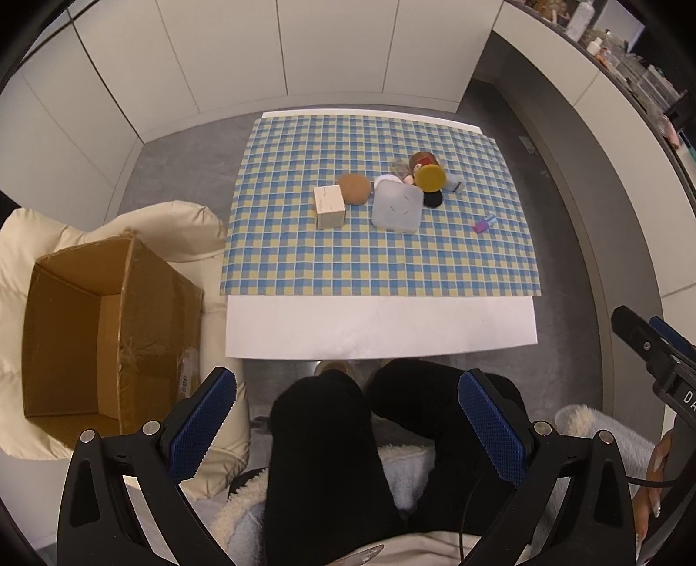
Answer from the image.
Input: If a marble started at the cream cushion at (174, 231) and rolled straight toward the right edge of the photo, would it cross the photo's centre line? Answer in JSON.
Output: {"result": "yes"}
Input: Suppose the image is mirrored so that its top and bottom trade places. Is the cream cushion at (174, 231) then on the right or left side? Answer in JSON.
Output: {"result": "left"}
